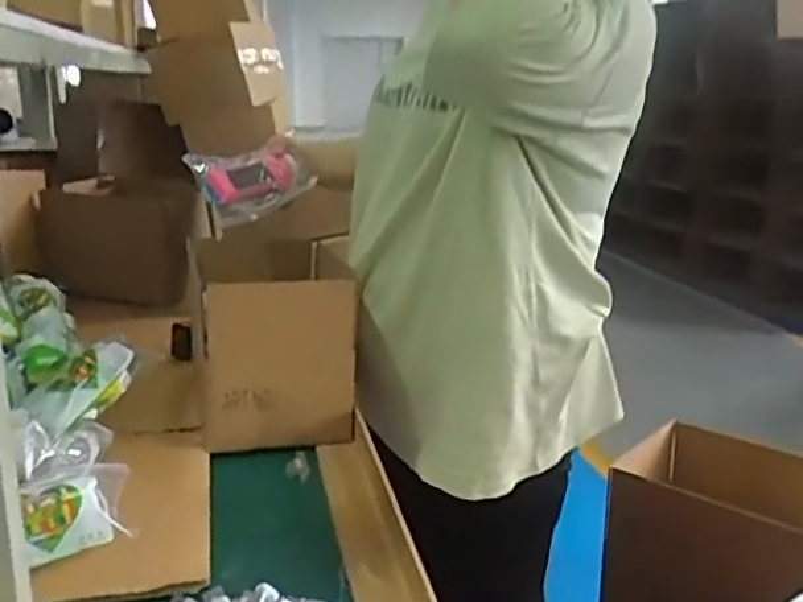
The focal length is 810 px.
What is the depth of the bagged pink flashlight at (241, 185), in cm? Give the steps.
Edges: (214, 220), (307, 169)
Real size ~ 13.8 cm
Size in the image = sqrt((307 - 214)**2 + (220 - 169)**2) = 106 px
Depth = focal length * real size / size in the image = 810 * 13.8 / 106 = 105.5 cm
